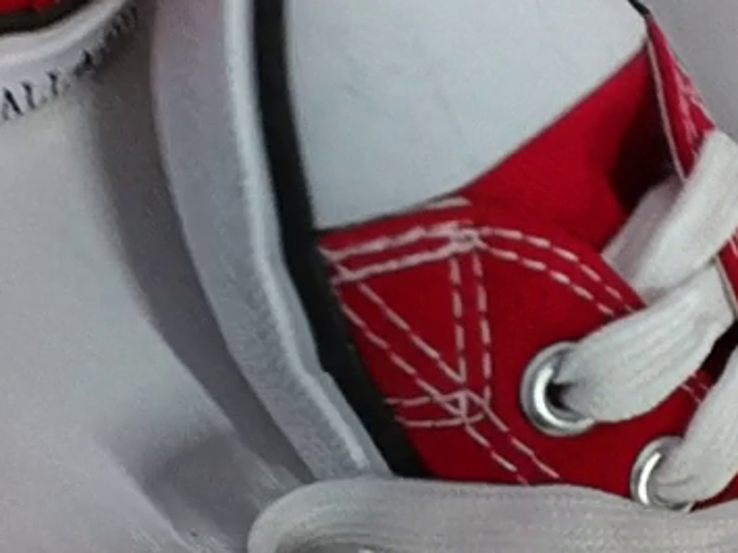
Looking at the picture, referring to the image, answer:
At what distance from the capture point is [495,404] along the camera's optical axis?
0.074 metres

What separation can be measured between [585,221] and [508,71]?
0.76 inches

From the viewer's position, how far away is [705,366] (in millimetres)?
78

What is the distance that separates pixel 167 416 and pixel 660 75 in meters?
0.085

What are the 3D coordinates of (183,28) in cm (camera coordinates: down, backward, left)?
(-2.7, -7.2, 2.0)

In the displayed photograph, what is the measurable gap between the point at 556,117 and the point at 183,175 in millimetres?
43

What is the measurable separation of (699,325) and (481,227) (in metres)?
0.030

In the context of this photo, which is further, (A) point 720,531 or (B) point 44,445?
(B) point 44,445

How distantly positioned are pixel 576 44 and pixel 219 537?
0.085 metres

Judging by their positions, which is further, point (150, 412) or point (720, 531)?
point (150, 412)

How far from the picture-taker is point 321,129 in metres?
0.070

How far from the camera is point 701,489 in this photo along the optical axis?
0.239ft

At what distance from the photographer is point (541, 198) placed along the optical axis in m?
0.076

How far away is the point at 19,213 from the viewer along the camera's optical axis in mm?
96

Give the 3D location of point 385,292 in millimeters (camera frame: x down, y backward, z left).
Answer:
(2, -73, -2)

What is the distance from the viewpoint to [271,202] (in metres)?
0.071

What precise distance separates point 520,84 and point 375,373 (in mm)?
36

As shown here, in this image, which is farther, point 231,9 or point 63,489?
point 63,489

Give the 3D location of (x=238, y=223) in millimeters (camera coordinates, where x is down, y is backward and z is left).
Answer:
(-5, -73, 14)

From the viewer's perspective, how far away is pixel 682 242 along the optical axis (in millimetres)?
79

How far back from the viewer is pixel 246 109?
0.068 meters
